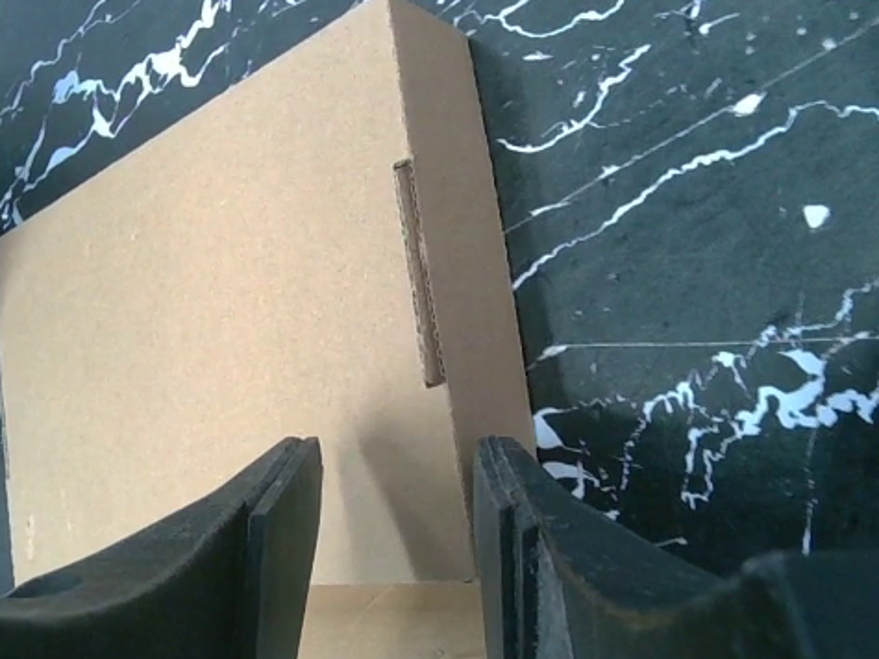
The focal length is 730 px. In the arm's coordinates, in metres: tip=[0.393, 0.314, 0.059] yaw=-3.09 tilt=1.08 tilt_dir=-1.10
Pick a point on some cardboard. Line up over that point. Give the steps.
Cardboard: at (280, 269)
Going straight down, the gripper lands at: (414, 448)
Gap right in the image: about -0.041 m
Gap up in the image: about 0.043 m
Image right, in the arm's axes = (cos(yaw), sin(yaw)) = (cos(-3.09), sin(-3.09)) = (-0.999, -0.052)
Image up, in the arm's axes = (-sin(yaw), cos(yaw)) = (0.052, -0.999)
Move = gap right * image right + gap up * image up = -0.041 * (-0.999, -0.052) + 0.043 * (0.052, -0.999) = (0.043, -0.041) m
New position = tip + move = (0.393, 0.314) + (0.043, -0.041) = (0.436, 0.273) m
Distance to move = sqrt(0.043^2 + (-0.041)^2) = 0.059 m
Lined up to begin with (within 0.02 m)? 0.059 >= 0.02, so no
